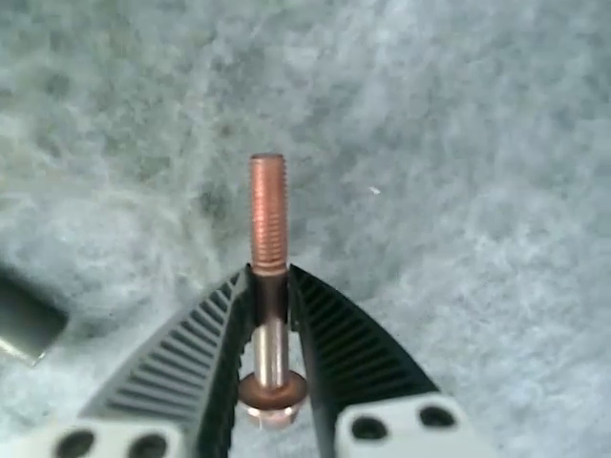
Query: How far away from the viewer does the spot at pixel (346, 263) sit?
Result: 0.127 metres
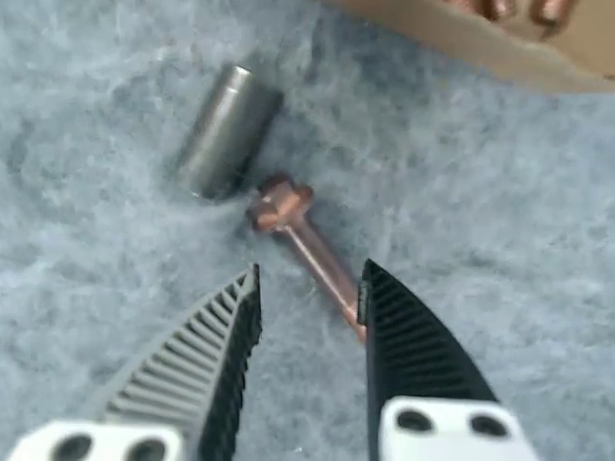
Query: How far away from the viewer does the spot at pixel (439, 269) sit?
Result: 0.140 metres
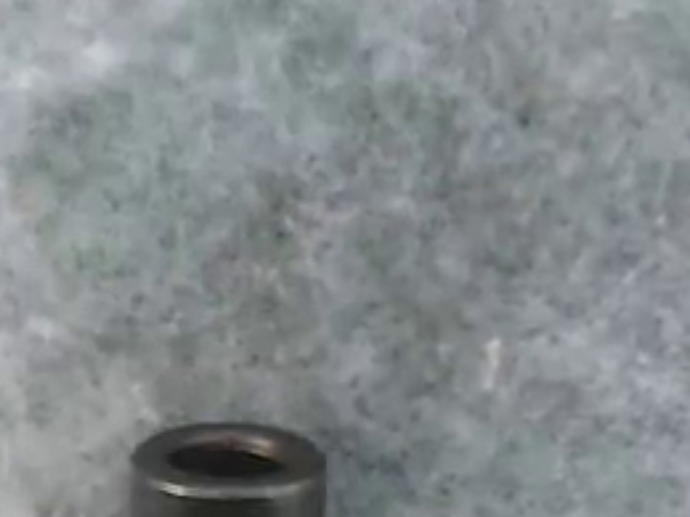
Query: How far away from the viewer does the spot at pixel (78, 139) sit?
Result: 0.115 metres
